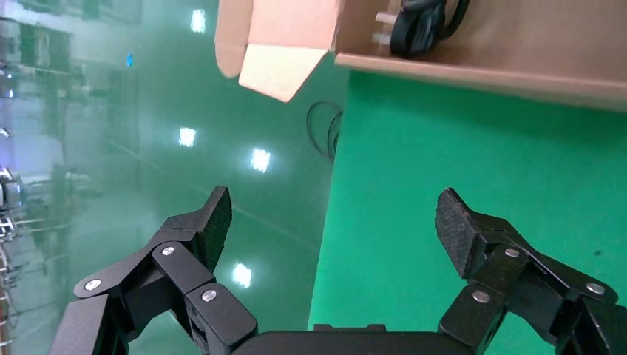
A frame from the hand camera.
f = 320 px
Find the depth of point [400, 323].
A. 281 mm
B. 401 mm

A.

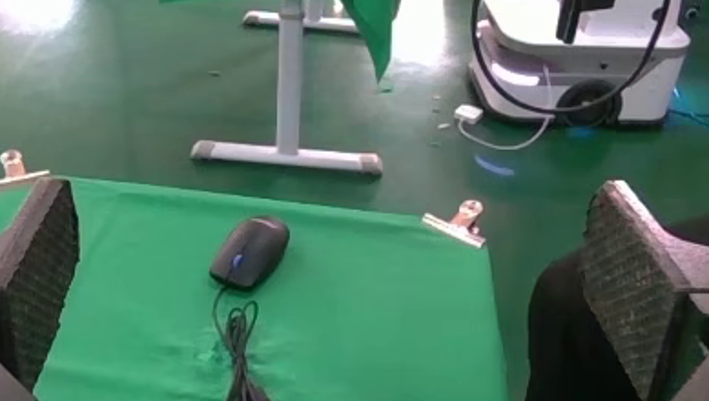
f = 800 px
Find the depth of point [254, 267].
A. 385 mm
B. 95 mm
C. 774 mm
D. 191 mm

C.

